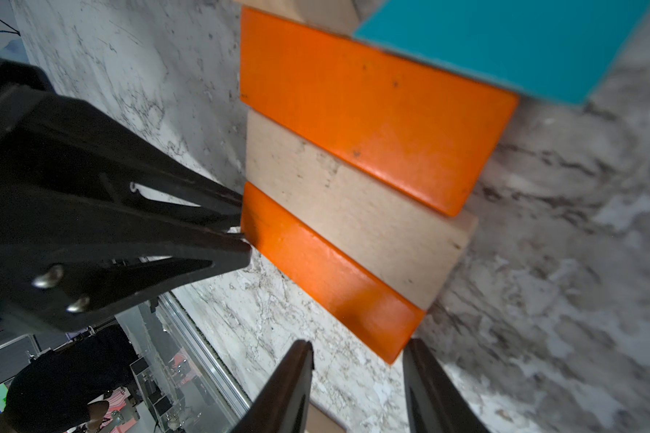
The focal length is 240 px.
- required vertical end effector shift to the orange bar seen at (366, 306), wrist frame: 0.028 m up.
- sideways offset of the orange bar seen at (366, 306) from fingertips: 0.005 m right.
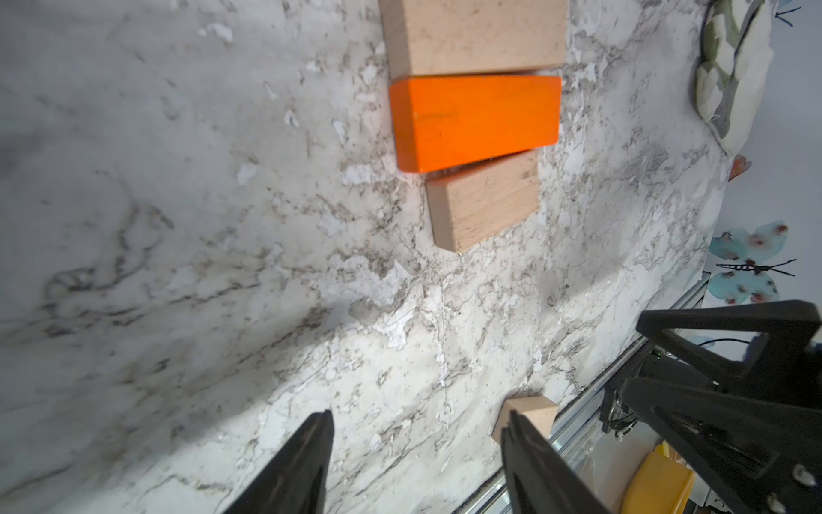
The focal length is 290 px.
- required vertical end effector shift to the orange bar, wrist frame: 0.083 m up.
- sideways offset of the orange bar from fingertips: 0.019 m right.
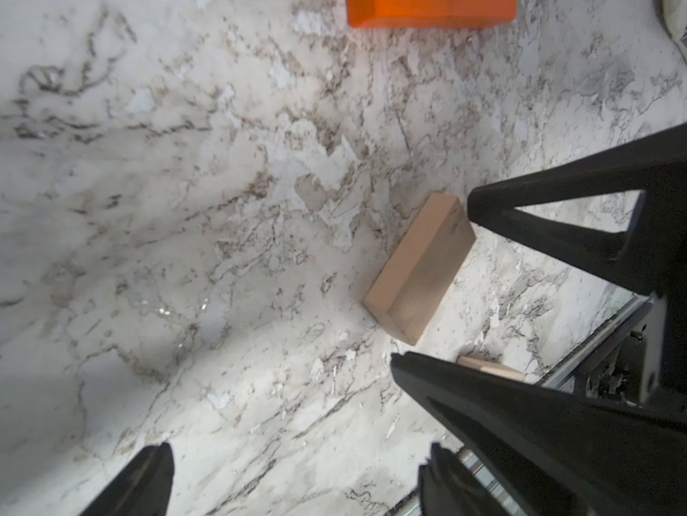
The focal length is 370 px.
- required vertical end effector shift to the big tan block seen at (420, 270), wrist frame: 0.016 m up.
- sideways offset of the big tan block seen at (420, 270) from fingertips: 0.051 m right.
